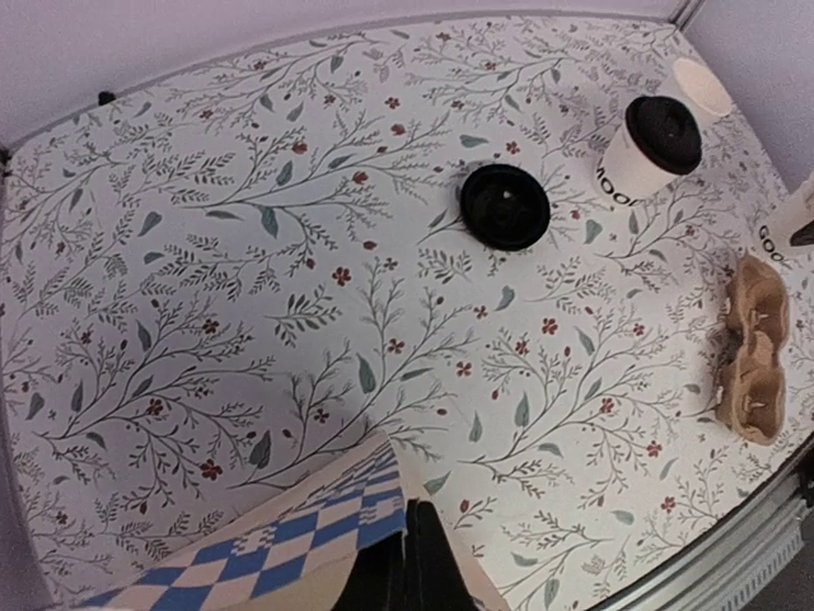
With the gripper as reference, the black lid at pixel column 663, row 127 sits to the right.
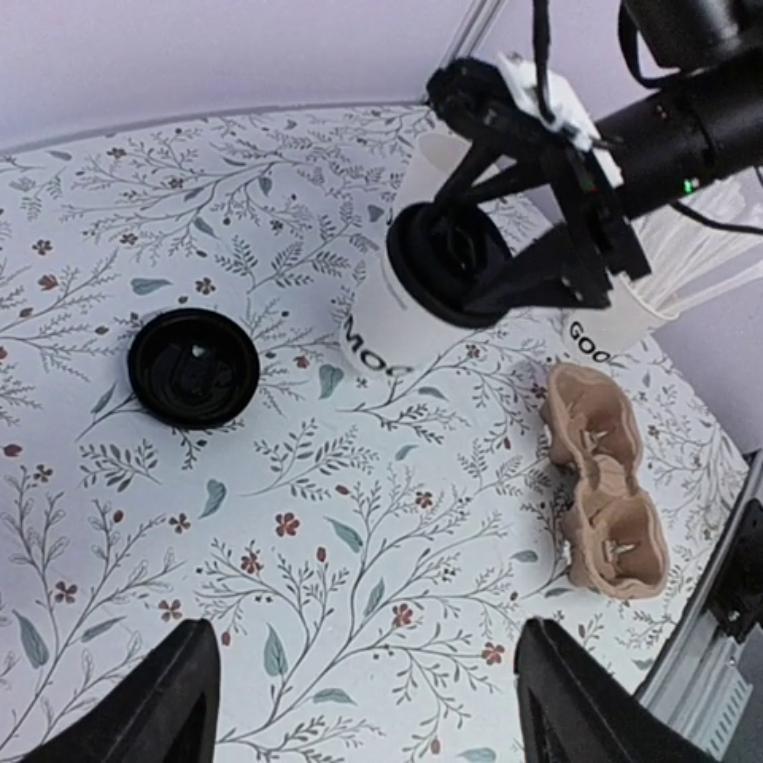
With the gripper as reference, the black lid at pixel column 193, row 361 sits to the left.
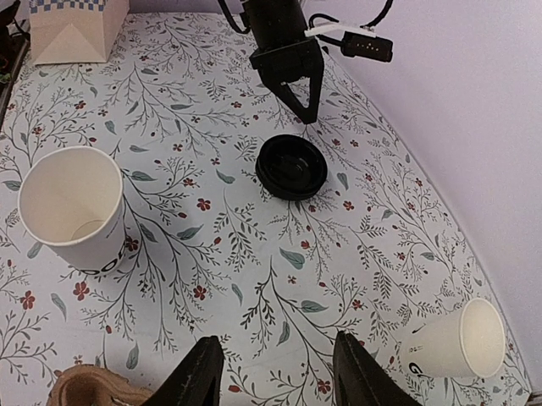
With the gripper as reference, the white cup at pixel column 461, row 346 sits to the right.
